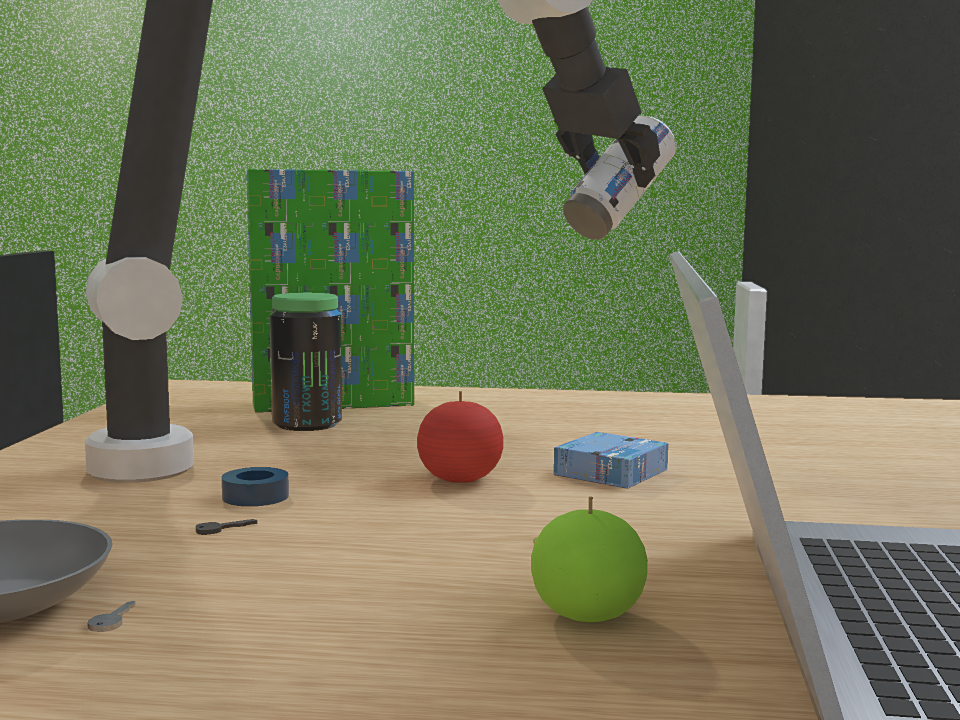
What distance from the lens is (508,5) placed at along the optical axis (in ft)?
3.329

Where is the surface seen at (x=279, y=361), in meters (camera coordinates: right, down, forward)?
(-0.216, 0.002, 1.129)

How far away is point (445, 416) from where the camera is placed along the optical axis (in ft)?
3.009

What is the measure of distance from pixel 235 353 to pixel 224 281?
0.885ft

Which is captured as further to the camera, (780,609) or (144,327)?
(144,327)

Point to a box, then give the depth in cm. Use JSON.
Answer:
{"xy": [342, 258], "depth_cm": 123.0}

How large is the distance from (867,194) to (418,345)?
1.802m

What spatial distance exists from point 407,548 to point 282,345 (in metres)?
0.420

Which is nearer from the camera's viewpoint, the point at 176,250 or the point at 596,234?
the point at 596,234

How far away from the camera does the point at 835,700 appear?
1.503 ft

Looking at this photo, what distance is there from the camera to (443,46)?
401.0cm

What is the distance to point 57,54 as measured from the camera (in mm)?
3517

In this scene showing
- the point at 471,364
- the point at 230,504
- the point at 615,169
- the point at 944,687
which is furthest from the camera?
the point at 471,364

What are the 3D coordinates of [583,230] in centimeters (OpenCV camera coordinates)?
(11.4, -14.3, 115.6)

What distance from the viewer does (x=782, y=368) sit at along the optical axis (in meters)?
4.448

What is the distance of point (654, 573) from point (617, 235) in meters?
3.781

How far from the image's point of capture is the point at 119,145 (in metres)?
3.632

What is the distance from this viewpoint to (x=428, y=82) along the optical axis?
4.009m
